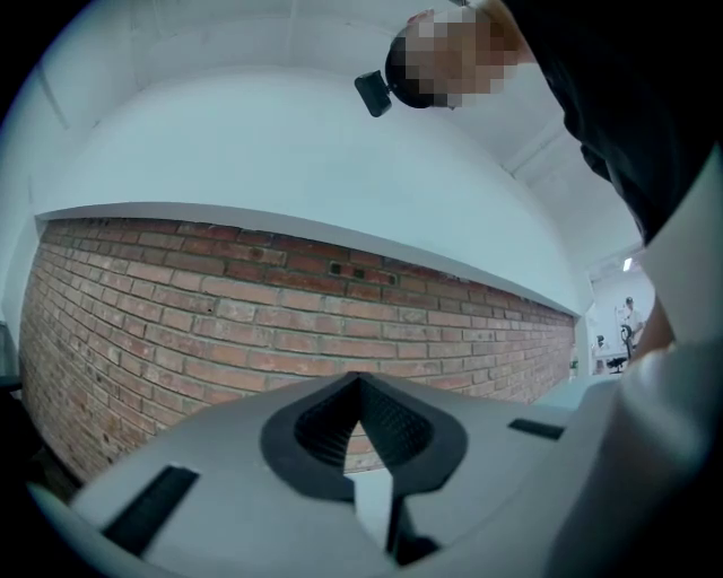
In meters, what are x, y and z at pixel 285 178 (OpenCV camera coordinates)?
(-0.199, -0.295, 0.380)

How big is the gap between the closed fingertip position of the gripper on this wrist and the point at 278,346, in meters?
0.385

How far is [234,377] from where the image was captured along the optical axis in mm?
350

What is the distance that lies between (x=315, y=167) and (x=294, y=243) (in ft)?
0.767

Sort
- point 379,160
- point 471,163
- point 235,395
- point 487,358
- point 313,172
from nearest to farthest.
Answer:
point 235,395 → point 313,172 → point 379,160 → point 487,358 → point 471,163

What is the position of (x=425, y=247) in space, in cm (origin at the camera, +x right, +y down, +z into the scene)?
(18.4, -12.2, 45.9)

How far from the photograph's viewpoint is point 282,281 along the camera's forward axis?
45.5cm

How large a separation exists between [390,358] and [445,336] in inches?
9.39

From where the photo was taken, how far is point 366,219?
42.1cm

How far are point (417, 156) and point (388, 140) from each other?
0.141 meters

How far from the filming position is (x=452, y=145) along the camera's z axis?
79.3 cm

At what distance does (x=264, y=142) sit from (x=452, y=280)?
2.768 feet

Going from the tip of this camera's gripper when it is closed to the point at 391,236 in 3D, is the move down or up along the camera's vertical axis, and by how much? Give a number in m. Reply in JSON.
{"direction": "up", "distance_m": 0.195}

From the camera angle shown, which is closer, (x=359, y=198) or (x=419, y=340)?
(x=359, y=198)

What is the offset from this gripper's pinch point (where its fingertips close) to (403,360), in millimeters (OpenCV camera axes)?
(127, 168, 393)

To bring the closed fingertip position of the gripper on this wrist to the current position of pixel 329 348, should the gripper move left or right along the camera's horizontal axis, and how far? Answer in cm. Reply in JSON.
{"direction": "left", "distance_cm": 9.4}

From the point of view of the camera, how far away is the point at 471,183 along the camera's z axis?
0.694 m

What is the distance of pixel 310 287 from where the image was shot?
1.559 ft

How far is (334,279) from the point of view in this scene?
0.503m

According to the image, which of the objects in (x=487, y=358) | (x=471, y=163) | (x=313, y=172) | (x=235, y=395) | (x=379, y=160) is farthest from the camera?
(x=471, y=163)

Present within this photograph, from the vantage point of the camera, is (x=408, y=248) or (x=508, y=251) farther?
(x=508, y=251)

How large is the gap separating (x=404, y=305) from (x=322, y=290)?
0.272m

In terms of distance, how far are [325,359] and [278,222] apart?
380 millimetres

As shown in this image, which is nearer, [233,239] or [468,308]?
[233,239]

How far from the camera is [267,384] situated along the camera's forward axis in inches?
14.69

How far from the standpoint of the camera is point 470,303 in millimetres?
658

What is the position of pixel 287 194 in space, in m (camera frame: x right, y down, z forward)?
(-0.182, -0.239, 0.372)
